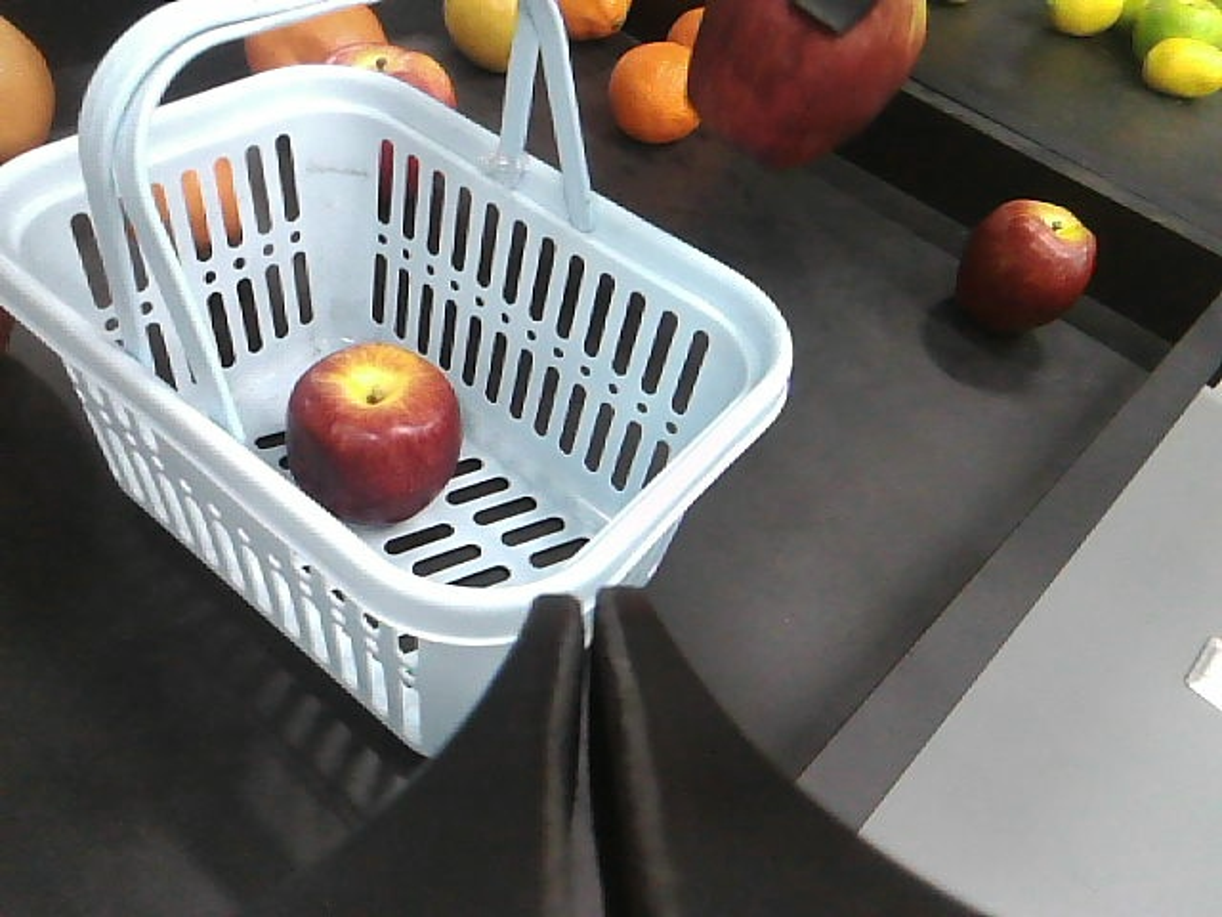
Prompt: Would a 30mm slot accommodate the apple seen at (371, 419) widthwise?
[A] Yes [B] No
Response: B

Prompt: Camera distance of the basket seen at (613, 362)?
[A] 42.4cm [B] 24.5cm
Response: A

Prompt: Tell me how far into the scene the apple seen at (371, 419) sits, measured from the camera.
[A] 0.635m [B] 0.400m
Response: B

